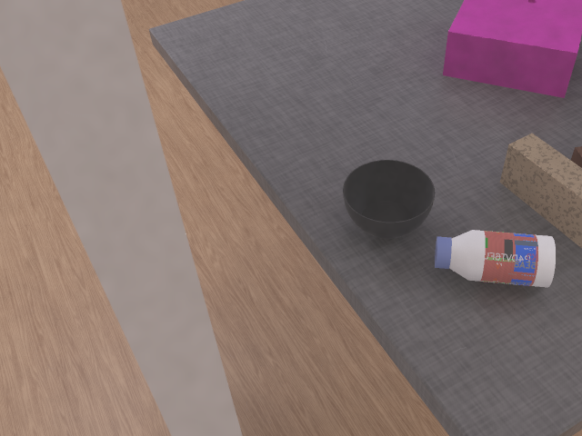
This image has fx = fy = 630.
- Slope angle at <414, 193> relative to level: 61°
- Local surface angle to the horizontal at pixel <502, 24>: 0°
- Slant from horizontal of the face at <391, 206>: 0°
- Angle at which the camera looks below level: 46°
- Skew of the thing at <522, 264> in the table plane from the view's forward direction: 76°
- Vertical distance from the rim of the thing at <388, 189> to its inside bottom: 1.7 in
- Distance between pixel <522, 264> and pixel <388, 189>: 6.8 in
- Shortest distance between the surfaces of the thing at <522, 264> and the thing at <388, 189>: 0.9 in
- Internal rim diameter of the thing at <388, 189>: 3.5 in
